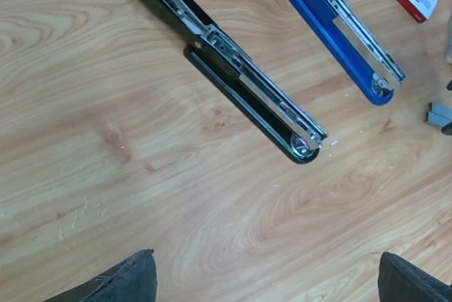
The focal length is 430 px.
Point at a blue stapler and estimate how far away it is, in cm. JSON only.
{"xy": [375, 72], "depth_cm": 44.8}
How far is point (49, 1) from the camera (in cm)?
31.6
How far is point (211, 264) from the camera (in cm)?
36.9
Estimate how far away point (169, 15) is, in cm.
34.3
